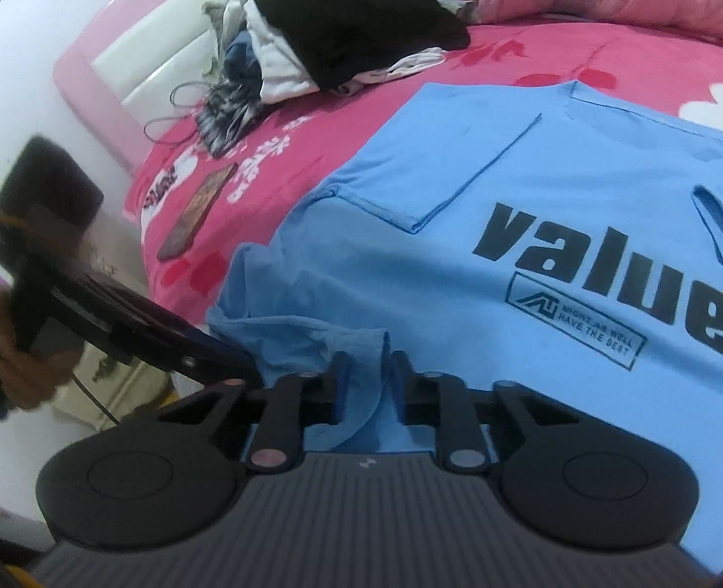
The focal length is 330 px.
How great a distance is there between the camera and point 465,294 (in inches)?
7.25

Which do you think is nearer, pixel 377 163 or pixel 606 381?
pixel 606 381

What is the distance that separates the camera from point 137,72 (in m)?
0.70

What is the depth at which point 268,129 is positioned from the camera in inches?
19.01

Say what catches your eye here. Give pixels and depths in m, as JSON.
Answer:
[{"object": "headboard", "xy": [136, 59], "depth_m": 0.672}]

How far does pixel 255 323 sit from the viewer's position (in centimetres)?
22.1

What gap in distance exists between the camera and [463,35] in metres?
0.39

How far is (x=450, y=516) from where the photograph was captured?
0.04 meters

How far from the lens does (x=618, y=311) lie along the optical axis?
0.441ft

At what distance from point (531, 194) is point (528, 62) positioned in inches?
9.59

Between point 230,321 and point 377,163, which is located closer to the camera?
point 230,321

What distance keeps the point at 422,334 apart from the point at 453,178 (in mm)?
128

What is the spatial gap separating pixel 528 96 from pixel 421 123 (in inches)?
4.53

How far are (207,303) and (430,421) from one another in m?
0.27

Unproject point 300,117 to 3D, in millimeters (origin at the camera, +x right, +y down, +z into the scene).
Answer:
(-90, -250, 452)

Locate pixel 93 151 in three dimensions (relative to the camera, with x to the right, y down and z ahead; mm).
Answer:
(-866, -432, 759)

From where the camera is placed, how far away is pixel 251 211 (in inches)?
13.87
